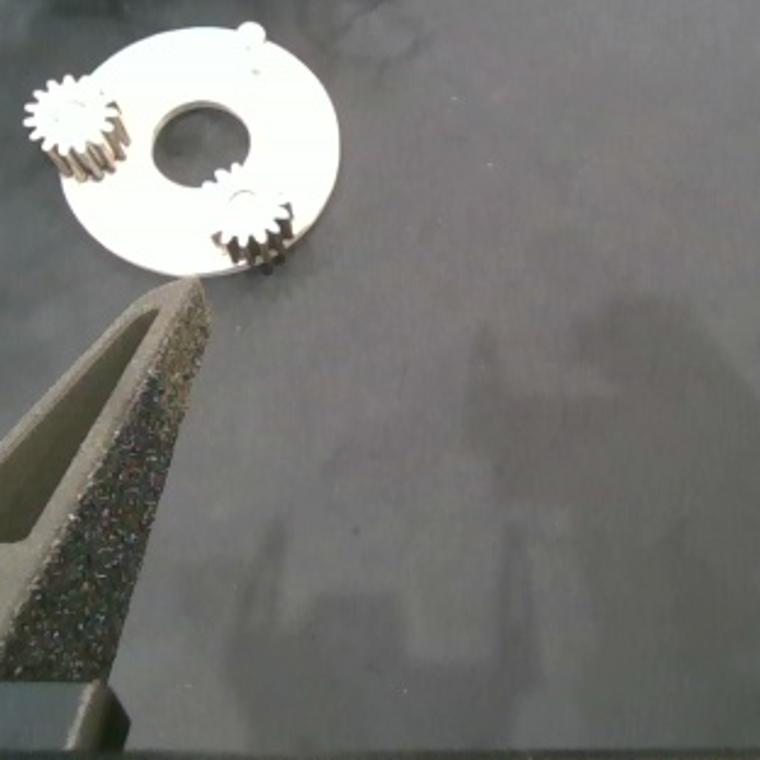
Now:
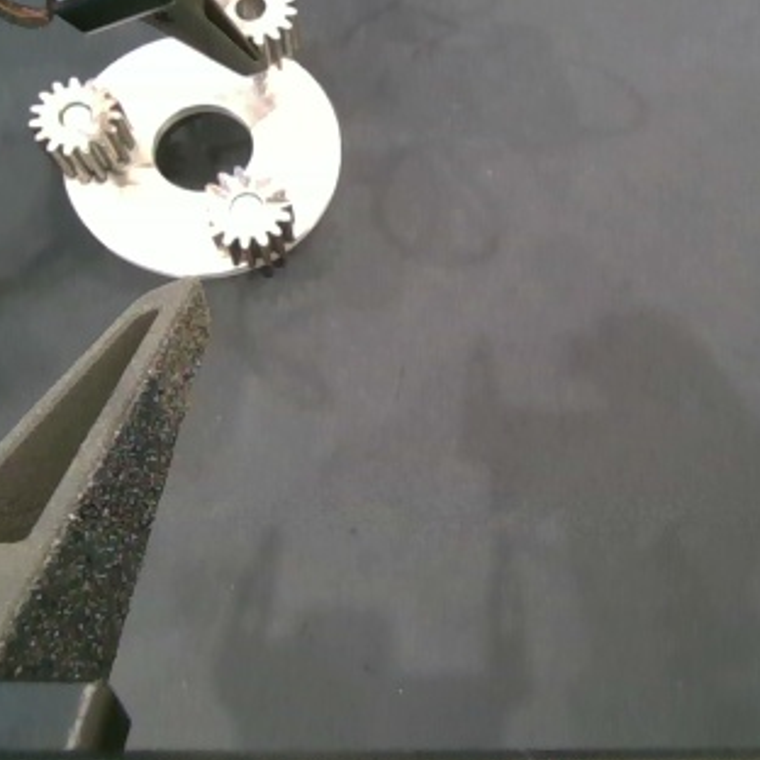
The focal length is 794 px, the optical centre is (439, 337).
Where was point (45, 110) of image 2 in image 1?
[39, 109]
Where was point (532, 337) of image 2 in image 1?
[535, 332]
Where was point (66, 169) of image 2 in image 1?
[62, 168]
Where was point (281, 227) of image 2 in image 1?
[279, 225]
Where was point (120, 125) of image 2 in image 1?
[116, 123]
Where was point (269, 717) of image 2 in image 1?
[273, 717]
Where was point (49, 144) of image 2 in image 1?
[45, 144]
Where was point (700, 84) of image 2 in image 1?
[704, 72]
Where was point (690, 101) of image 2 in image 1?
[694, 89]
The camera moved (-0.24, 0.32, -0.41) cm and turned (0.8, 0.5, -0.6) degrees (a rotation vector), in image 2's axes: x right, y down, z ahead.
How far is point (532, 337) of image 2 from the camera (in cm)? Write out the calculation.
Same point in image 1: (535, 332)
Lens distortion: small
Without the rotation = (535, 332) rotated by (-0.8, -0.5, 0.6) degrees = (528, 344)
Shift in y = 344 - 337 = 7 px, too small to triangulate
Depth by eye ≈ 39.4 cm
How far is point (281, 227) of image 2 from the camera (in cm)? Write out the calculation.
Same point in image 1: (279, 225)
Lens distortion: small
Without the rotation = (279, 225) rotated by (-0.8, -0.5, 0.6) degrees = (273, 234)
Shift in x = 273 - 281 = -8 px, too small to triangulate
Depth by eye ≈ 37.5 cm
